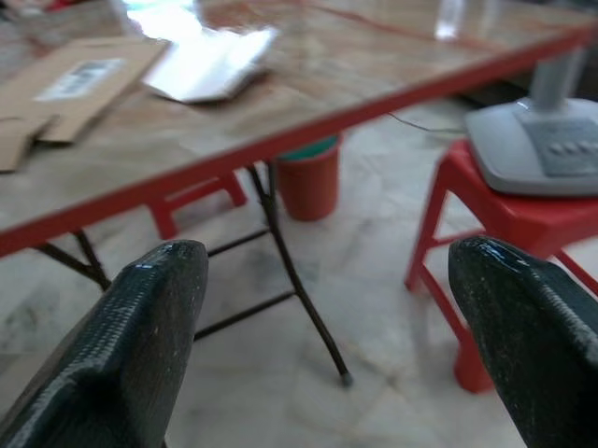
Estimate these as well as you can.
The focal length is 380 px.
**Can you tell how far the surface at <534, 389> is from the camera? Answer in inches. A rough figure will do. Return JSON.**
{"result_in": 3}

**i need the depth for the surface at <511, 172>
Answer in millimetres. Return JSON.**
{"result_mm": 566}

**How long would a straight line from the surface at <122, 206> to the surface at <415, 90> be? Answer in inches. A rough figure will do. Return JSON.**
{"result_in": 9}

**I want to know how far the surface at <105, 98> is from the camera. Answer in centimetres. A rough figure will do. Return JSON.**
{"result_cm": 36}

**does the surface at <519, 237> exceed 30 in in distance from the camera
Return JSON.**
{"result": false}

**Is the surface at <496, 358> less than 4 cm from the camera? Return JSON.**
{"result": false}

